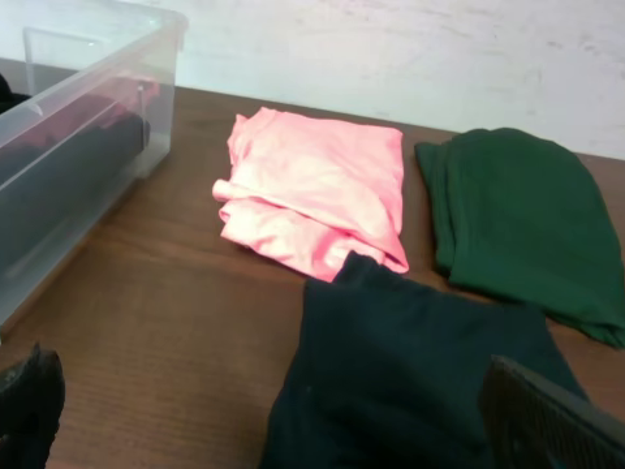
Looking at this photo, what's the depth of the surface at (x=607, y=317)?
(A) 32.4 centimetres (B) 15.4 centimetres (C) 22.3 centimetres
(A)

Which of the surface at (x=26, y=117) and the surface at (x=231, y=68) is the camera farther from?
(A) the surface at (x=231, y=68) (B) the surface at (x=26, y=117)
(A)

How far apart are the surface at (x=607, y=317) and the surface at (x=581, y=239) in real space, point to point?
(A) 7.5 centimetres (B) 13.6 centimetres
(A)

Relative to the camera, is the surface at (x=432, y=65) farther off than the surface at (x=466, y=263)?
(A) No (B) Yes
(B)

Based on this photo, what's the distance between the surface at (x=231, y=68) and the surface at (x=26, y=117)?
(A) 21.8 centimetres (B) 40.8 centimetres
(B)

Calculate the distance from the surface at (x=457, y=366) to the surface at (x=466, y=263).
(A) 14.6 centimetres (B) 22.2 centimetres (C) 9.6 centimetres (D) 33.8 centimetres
(C)

